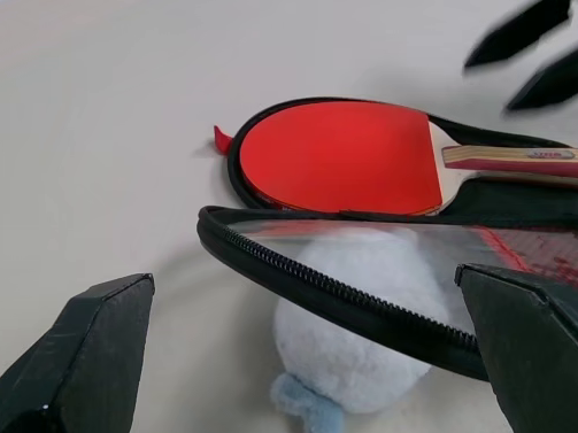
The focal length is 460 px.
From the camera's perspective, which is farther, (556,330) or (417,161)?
(417,161)

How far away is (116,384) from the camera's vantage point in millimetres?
75

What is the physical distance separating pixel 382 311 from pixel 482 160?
9.26 inches

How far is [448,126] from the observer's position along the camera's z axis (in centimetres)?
35.5

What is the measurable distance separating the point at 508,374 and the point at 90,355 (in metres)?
0.073

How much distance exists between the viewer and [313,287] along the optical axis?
0.114 metres

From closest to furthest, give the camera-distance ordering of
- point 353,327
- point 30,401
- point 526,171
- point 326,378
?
point 30,401, point 353,327, point 326,378, point 526,171

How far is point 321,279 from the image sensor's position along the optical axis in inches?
4.52

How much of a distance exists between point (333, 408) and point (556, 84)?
212 millimetres

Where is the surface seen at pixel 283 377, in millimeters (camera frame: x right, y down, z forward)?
(-2, 61, 170)

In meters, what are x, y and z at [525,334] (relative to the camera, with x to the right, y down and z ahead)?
(0.041, 0.021, 0.080)

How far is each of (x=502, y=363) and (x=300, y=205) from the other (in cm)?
19.8

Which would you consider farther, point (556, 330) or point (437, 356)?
point (437, 356)

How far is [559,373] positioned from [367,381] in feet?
0.313

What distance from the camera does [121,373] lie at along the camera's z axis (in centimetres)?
7.8

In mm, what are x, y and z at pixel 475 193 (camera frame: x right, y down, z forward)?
(119, -15, 299)

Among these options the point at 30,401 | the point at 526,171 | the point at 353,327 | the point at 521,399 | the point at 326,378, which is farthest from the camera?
the point at 526,171

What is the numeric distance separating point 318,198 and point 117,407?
0.219m

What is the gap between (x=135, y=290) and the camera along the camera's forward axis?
0.301 feet

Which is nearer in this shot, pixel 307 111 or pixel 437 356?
pixel 437 356

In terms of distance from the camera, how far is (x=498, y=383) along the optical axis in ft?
0.289

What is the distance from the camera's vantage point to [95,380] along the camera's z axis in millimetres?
67

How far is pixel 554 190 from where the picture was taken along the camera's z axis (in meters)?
0.306
